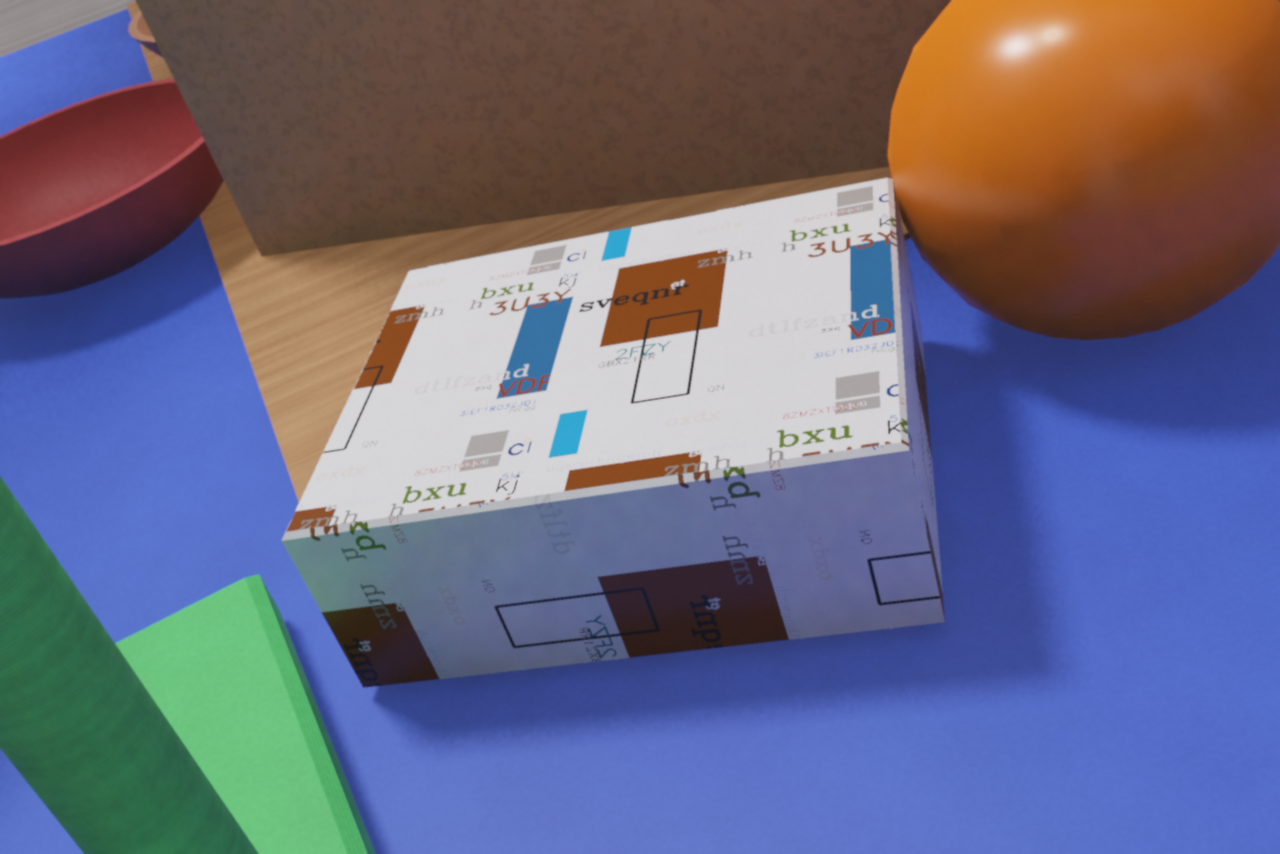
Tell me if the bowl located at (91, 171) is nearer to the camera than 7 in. No
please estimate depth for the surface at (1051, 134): From the look of it, the surface at (1051, 134) is 7.8 in from the camera.
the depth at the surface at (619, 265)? The distance from the camera to the surface at (619, 265) comes out to 9.1 in.
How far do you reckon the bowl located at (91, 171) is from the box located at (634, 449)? The distance of the bowl located at (91, 171) from the box located at (634, 449) is about 11.3 in.
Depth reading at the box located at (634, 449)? The box located at (634, 449) sits 7.4 in from the camera.
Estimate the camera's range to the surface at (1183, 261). The camera depth at the surface at (1183, 261) is 8.0 in.
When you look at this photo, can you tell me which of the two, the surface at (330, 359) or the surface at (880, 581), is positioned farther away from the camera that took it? Seen from the camera, of the surface at (330, 359) and the surface at (880, 581) the further one is the surface at (330, 359).
